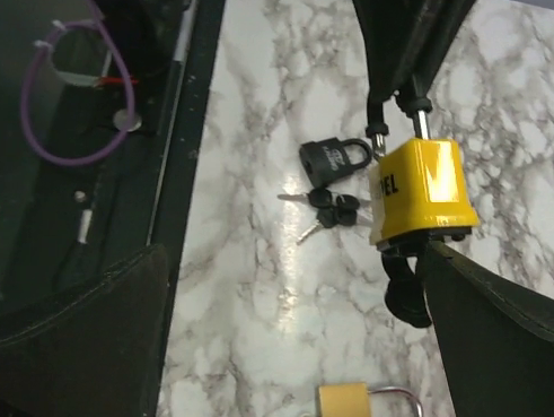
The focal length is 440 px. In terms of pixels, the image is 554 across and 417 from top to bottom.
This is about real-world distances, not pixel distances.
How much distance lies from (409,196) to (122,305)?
99 mm

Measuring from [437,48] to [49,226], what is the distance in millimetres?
432

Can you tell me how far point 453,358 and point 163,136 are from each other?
0.466m

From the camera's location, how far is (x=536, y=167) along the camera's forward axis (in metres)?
0.585

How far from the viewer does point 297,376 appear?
45.3cm

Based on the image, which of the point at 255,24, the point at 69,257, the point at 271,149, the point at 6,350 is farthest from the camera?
the point at 255,24

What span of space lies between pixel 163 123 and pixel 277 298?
243mm

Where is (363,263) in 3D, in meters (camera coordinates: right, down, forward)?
(0.100, 0.063, 0.504)

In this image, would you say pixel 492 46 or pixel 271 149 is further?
pixel 492 46

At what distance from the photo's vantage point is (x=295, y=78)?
0.580 meters

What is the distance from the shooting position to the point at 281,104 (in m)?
0.563

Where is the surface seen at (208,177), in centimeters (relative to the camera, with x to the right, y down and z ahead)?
(-7.8, -3.5, 51.5)

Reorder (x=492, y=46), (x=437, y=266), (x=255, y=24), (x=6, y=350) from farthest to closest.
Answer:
(x=492, y=46) → (x=255, y=24) → (x=437, y=266) → (x=6, y=350)

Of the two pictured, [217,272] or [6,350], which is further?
[217,272]

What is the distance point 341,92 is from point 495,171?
0.234 m

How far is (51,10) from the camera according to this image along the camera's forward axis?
56.3 centimetres

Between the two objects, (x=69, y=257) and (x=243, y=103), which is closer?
(x=69, y=257)

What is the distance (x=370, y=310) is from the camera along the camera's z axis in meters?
0.486

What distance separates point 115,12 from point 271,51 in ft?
0.708

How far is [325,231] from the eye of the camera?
511 millimetres

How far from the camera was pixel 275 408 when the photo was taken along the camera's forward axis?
1.443 ft

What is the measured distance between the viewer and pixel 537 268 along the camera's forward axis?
1.742 ft

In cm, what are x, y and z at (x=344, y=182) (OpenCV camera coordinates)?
(8.3, -3.2, 53.6)
